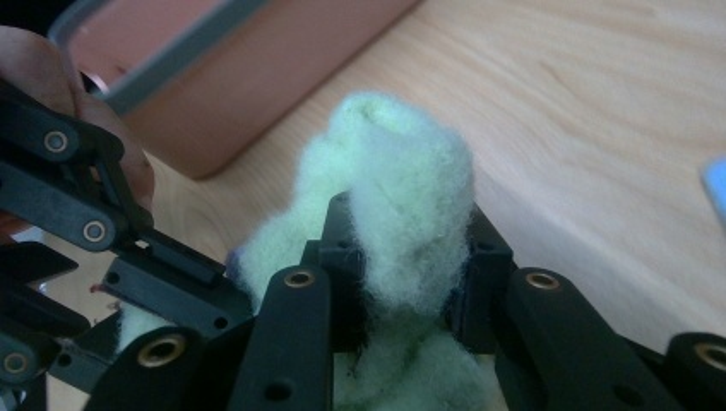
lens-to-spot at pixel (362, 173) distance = 7.9 cm
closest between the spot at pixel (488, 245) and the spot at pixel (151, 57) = the spot at pixel (488, 245)
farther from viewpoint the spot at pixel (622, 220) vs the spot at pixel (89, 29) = the spot at pixel (89, 29)
